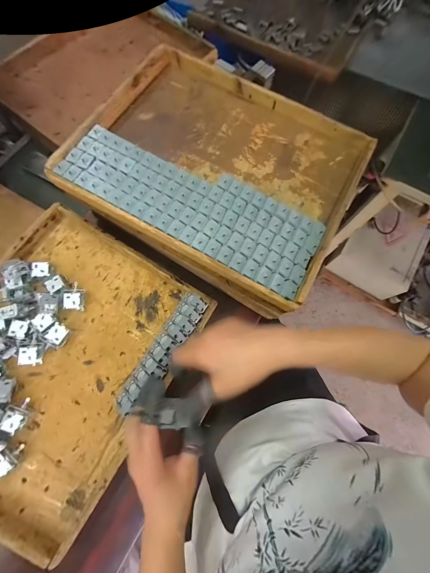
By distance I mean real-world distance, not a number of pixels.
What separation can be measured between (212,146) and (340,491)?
54.8cm

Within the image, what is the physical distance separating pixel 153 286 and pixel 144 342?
11.7 cm

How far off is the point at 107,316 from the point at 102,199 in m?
0.225

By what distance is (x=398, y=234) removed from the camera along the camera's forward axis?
1.008m

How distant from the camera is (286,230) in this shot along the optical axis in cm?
41.1

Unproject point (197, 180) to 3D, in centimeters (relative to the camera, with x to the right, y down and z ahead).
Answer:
(-3.2, -19.0, 42.2)

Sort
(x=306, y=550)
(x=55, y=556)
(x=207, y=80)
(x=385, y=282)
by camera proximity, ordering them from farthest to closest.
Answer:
(x=385, y=282), (x=207, y=80), (x=55, y=556), (x=306, y=550)

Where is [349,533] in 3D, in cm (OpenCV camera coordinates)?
(10.4, 19.1, 18.1)

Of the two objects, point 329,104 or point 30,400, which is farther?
point 329,104

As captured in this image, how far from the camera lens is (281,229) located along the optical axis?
0.411m

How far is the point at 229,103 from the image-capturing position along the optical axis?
1.660 feet

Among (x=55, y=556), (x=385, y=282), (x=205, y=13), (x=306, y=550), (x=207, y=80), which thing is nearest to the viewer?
(x=306, y=550)

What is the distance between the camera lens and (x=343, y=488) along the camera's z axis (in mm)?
206

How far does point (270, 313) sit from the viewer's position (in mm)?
460

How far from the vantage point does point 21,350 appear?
0.421 meters

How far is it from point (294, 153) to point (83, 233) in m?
0.471

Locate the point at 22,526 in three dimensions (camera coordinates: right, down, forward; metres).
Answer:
(-0.303, 0.377, 0.370)

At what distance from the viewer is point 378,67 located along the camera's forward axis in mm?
750

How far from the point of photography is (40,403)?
1.409ft

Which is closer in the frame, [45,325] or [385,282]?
[45,325]

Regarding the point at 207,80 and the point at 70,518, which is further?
the point at 207,80

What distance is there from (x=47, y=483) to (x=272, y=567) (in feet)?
1.350

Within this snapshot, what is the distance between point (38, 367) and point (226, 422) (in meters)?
0.369
